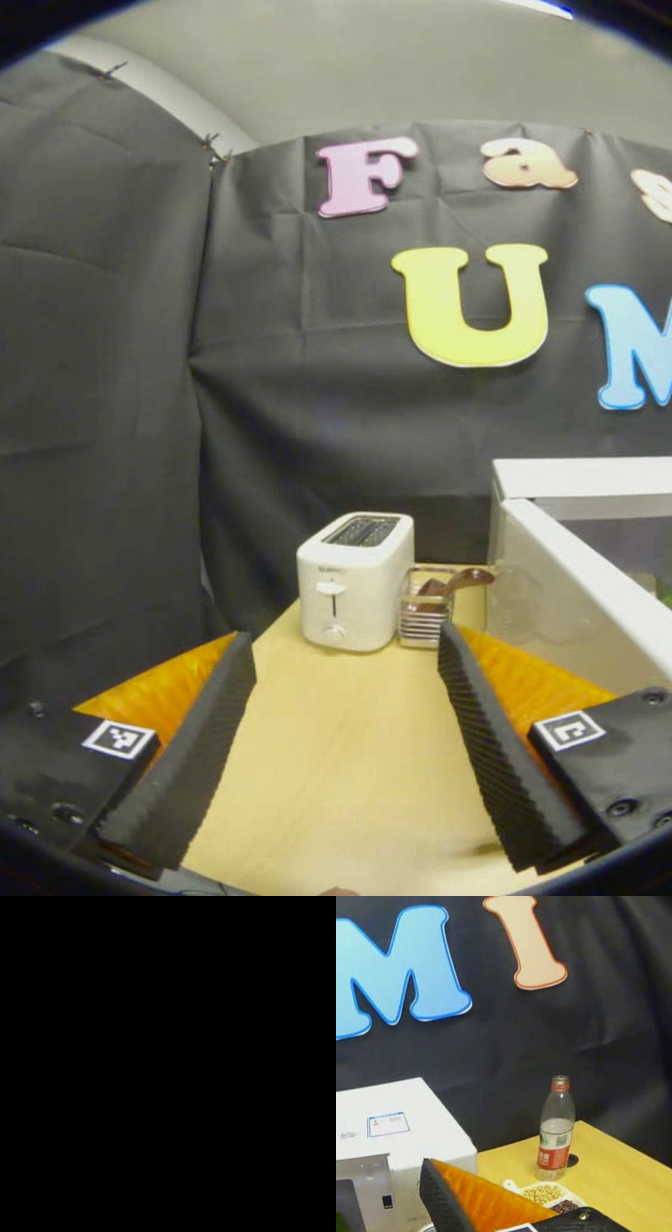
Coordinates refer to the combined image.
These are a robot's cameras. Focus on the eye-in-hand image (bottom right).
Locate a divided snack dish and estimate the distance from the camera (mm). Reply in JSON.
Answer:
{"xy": [546, 1195], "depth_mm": 474}

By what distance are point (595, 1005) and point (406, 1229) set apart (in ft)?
2.47

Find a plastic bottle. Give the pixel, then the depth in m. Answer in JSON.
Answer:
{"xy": [556, 1126], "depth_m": 0.533}

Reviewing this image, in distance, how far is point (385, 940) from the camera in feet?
1.90

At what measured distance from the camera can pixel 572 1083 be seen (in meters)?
0.80

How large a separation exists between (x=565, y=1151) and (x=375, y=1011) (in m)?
0.49

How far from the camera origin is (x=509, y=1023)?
2.348 feet

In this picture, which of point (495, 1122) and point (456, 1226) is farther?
point (495, 1122)

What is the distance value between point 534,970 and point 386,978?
0.37 meters

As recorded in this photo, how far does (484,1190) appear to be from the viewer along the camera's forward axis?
125mm

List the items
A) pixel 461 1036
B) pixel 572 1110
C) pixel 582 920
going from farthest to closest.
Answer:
pixel 582 920 → pixel 461 1036 → pixel 572 1110

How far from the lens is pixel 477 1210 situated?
10.8 cm

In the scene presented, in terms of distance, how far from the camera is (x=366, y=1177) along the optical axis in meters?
0.23

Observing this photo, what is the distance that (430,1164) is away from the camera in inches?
5.83

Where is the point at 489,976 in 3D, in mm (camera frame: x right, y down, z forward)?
(-22, -223, 691)

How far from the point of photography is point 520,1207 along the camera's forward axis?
0.11m

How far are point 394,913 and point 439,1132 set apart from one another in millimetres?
566

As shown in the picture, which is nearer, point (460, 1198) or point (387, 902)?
point (460, 1198)

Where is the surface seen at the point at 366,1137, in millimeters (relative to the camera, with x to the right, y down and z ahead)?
(-131, 86, 278)
